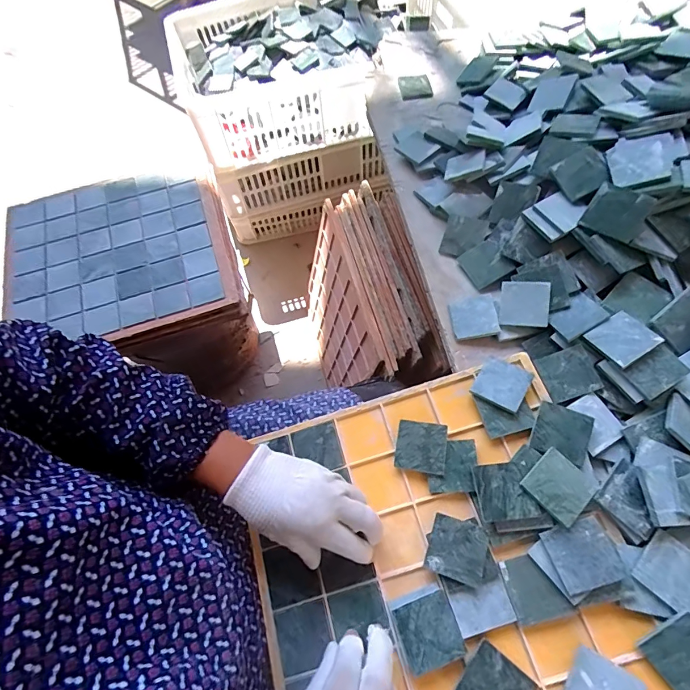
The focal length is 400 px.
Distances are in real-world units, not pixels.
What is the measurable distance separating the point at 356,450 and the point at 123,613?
0.781 ft

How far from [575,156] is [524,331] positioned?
0.663 feet

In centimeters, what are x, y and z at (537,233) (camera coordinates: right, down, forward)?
(21.6, -12.5, 45.1)

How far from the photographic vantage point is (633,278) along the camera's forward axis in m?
0.424

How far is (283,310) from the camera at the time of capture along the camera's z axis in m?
1.005

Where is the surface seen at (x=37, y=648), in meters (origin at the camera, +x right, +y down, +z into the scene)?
(-0.152, 0.150, 0.199)

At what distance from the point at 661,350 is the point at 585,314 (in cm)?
7.3

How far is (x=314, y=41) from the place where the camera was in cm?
75.9

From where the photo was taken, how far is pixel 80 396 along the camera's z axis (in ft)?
1.068

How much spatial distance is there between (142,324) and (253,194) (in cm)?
41.6

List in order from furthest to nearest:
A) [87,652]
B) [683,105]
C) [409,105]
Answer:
[409,105] → [683,105] → [87,652]

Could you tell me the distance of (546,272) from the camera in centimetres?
44.3

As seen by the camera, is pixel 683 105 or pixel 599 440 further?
pixel 683 105

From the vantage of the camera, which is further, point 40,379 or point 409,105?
point 409,105

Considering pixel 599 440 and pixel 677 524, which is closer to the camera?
pixel 677 524

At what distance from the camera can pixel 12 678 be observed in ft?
0.614

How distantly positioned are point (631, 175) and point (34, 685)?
603mm

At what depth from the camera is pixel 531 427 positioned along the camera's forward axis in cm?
39.6

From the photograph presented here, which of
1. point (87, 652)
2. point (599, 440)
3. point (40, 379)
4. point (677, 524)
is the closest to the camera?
point (87, 652)

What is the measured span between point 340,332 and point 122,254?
15.41 inches

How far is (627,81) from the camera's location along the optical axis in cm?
50.6

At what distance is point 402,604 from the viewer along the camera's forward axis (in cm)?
35.3

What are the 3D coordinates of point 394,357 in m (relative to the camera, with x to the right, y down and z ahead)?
(0.076, 0.019, 0.613)
